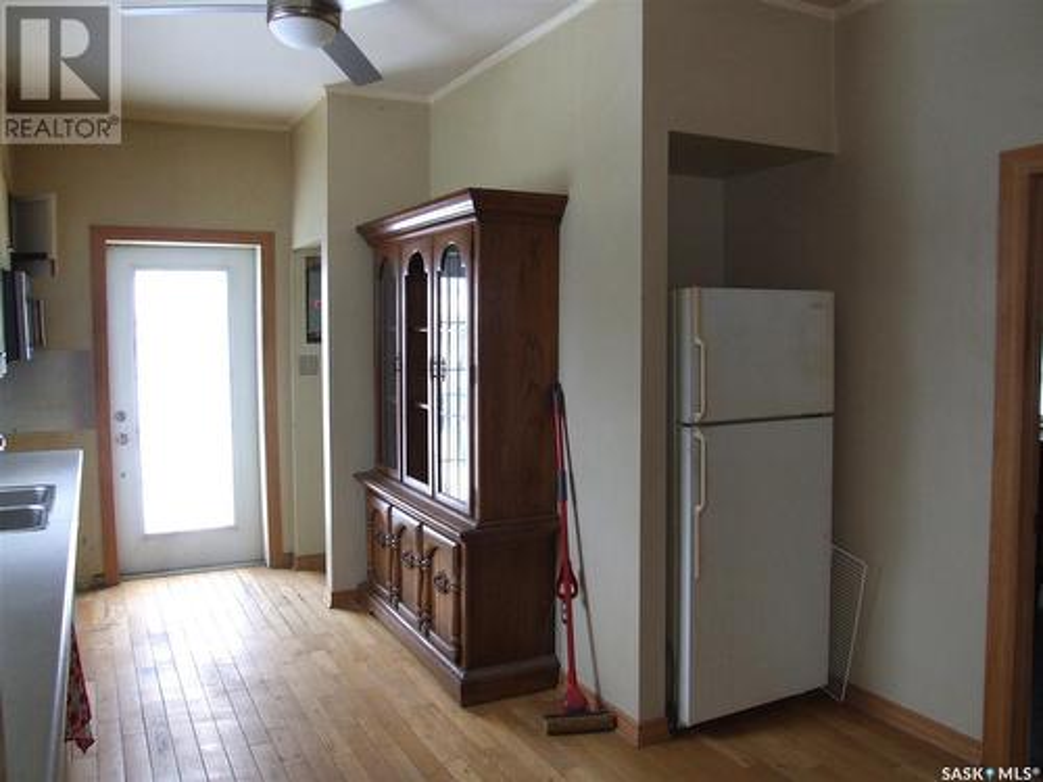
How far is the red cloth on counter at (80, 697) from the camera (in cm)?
266.4
